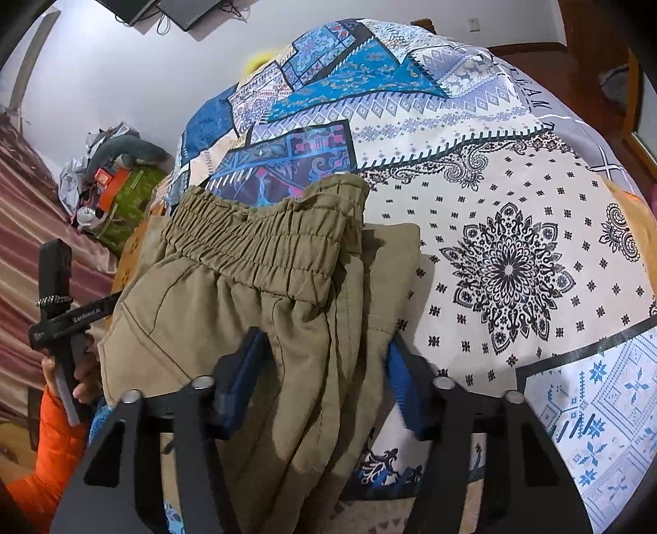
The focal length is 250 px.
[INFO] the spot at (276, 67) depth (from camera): 48.3 cm
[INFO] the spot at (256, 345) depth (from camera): 9.8 cm
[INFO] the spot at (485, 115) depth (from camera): 20.0 cm
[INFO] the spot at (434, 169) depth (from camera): 21.3 cm
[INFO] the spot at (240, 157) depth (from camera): 27.5 cm
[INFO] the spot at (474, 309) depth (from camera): 13.0 cm
